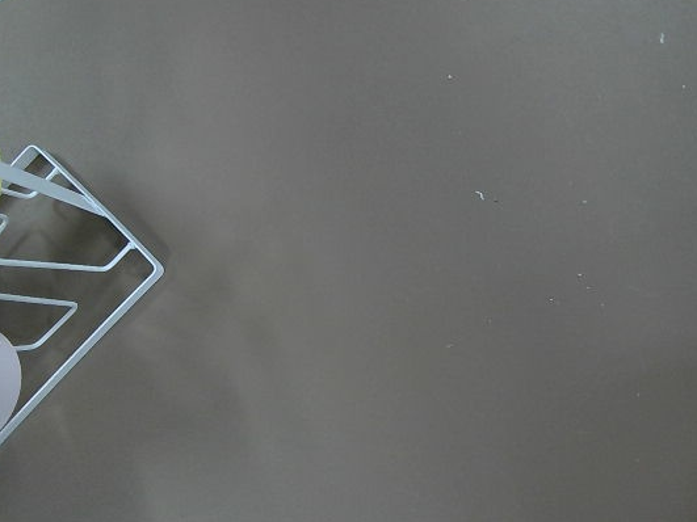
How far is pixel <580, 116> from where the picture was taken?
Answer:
42 cm.
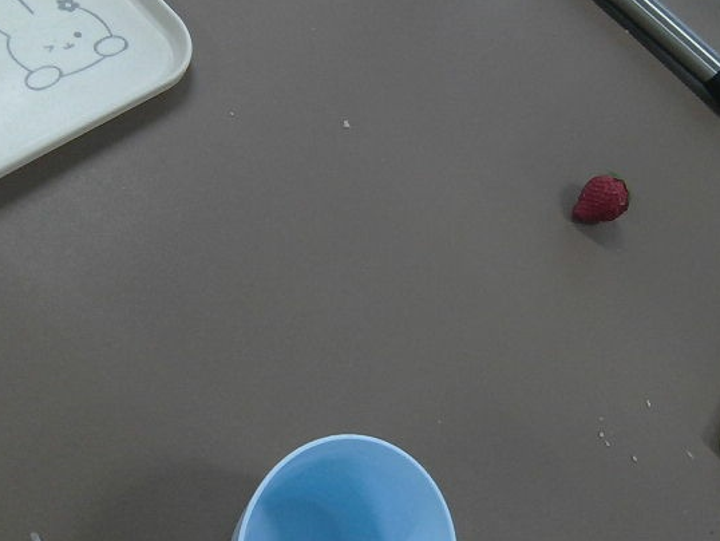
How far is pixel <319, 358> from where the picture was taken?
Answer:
32 cm.
